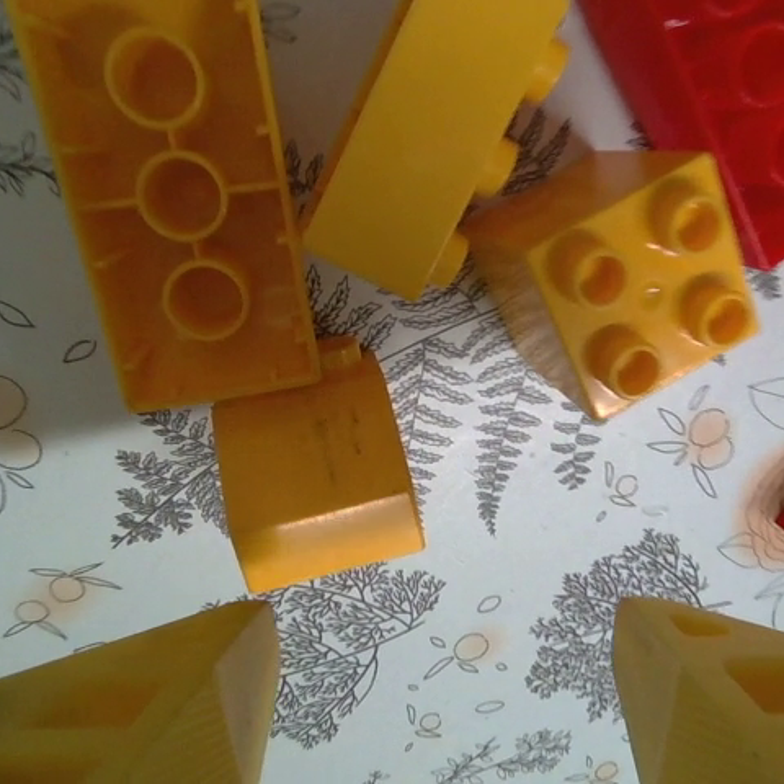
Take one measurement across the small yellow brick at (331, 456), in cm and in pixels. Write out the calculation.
Real span ≈ 3.1 cm
Endpoints: (222, 485), (399, 439)
Apparent span = √((399 - 222)² + (485 - 439)²) = 183 px
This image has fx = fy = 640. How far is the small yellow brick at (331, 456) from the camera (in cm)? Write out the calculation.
Distance = focal length · real span / apparent span = 640 · 3.1 / 183 = 10.8 cm
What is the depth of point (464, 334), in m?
0.134
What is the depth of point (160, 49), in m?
0.089
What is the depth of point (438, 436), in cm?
14.1
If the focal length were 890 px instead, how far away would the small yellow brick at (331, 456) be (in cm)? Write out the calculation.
Distance = focal length · real span / apparent span = 890 · 3.1 / 183 = 15.1 cm
